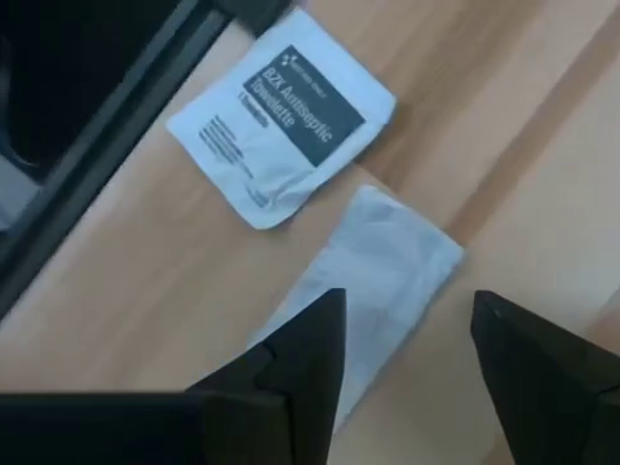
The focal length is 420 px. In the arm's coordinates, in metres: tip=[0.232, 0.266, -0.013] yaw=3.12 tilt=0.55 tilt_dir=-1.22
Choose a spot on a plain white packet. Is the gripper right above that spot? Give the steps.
Plain white packet: at (371, 291)
Where the gripper would land: (414, 307)
Error right in the image: about -0.010 m
Error up in the image: about 0.005 m
Image right, in the arm's axes = (cos(yaw), sin(yaw)) = (cos(3.12), sin(3.12)) = (-1.000, 0.022)
Image up, in the arm's axes = (-sin(yaw), cos(yaw)) = (-0.022, -1.000)
Move = error right * image right + error up * image up = -0.010 * (-1.000, 0.022) + 0.005 * (-0.022, -1.000) = (0.010, -0.005) m
Goal = tip + move = (0.232, 0.266) + (0.010, -0.005) = (0.242, 0.261) m
Length of the move = sqrt(0.010^2 + (-0.005)^2) = 0.011 m
Lined up (within 0.02 m)? 0.011 < 0.02, so yes
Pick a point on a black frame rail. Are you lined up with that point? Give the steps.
Black frame rail: at (74, 168)
Where the gripper would land: (414, 307)
Error right in the image: about -0.105 m
Error up in the image: about 0.042 m
Image right, in the arm's axes = (cos(yaw), sin(yaw)) = (cos(3.12), sin(3.12)) = (-1.000, 0.022)
Image up, in the arm's axes = (-sin(yaw), cos(yaw)) = (-0.022, -1.000)
Move = error right * image right + error up * image up = -0.105 * (-1.000, 0.022) + 0.042 * (-0.022, -1.000) = (0.104, -0.044) m
Goal = tip + move = (0.232, 0.266) + (0.104, -0.044) = (0.336, 0.222) m
Length of the move = sqrt(0.104^2 + (-0.044)^2) = 0.113 m
Lined up (within 0.02 m)? 0.113 >= 0.02, so no
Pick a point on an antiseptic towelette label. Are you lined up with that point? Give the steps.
Antiseptic towelette label: at (280, 115)
Where the gripper would land: (414, 307)
Error right in the image: about -0.035 m
Error up in the image: about 0.052 m
Image right, in the arm's axes = (cos(yaw), sin(yaw)) = (cos(3.12), sin(3.12)) = (-1.000, 0.022)
Image up, in the arm's axes = (-sin(yaw), cos(yaw)) = (-0.022, -1.000)
Move = error right * image right + error up * image up = -0.035 * (-1.000, 0.022) + 0.052 * (-0.022, -1.000) = (0.034, -0.053) m
Goal = tip + move = (0.232, 0.266) + (0.034, -0.053) = (0.266, 0.213) m
Length of the move = sqrt(0.034^2 + (-0.053)^2) = 0.063 m
Lined up (within 0.02 m)? 0.063 >= 0.02, so no
